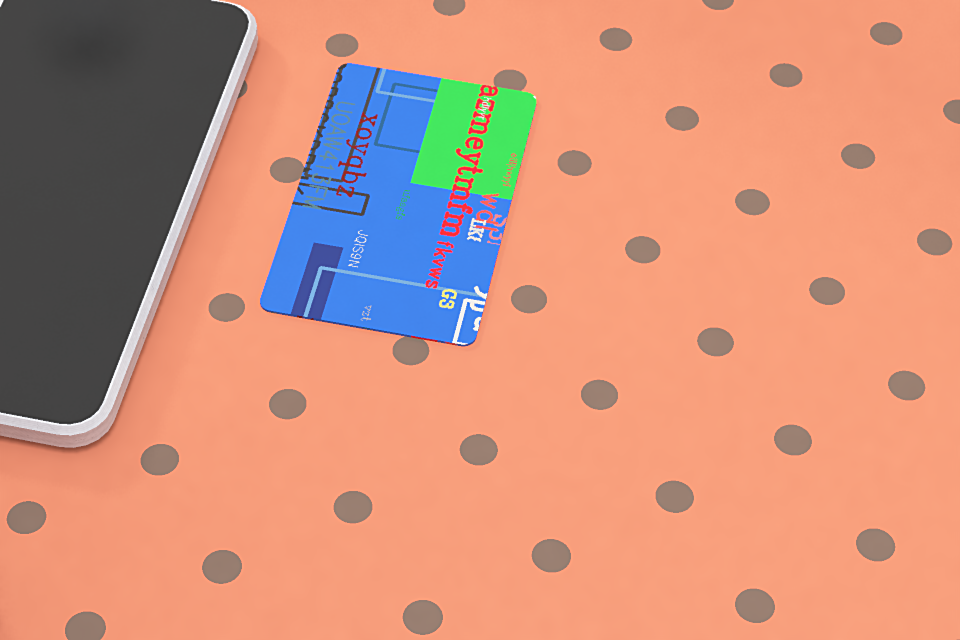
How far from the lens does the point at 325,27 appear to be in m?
0.61

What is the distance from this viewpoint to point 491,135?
0.59 meters

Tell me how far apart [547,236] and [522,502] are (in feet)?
0.26

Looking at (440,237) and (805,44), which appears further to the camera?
(805,44)

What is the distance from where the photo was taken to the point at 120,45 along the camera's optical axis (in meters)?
0.59

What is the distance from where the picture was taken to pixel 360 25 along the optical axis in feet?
2.01

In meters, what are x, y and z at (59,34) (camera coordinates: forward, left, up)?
(0.596, 0.111, 0.075)

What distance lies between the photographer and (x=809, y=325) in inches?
21.75

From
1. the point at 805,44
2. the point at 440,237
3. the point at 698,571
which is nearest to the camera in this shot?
the point at 698,571

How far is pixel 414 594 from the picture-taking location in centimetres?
50.3

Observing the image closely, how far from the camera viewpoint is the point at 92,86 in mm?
584

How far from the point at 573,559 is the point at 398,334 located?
0.07m

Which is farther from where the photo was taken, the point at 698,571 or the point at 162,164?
the point at 162,164

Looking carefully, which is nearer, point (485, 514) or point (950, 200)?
point (485, 514)

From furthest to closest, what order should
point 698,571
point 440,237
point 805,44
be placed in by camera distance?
point 805,44, point 440,237, point 698,571

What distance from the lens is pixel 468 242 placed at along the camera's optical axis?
1.853 feet

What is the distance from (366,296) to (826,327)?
0.370ft

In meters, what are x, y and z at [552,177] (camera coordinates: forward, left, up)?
(0.580, -0.019, 0.037)

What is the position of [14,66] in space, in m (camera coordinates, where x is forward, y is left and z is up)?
(0.588, 0.121, 0.066)

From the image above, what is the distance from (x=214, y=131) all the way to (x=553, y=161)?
87 mm

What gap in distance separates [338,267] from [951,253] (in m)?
0.15

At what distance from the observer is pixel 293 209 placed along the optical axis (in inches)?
22.45

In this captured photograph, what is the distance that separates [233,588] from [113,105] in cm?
14.4
